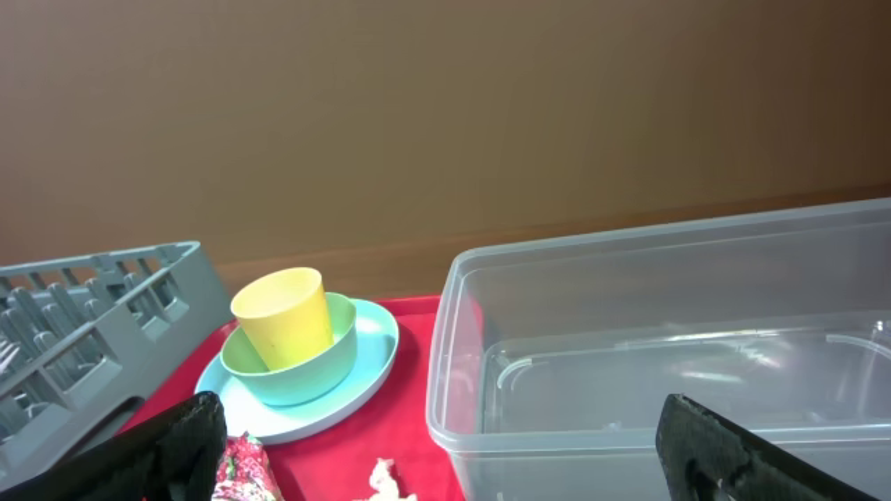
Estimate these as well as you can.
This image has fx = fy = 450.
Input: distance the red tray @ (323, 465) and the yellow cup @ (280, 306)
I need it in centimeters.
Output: 12.1 cm
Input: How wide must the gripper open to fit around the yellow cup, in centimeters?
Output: 6.4 cm
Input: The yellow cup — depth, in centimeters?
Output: 35.4 cm
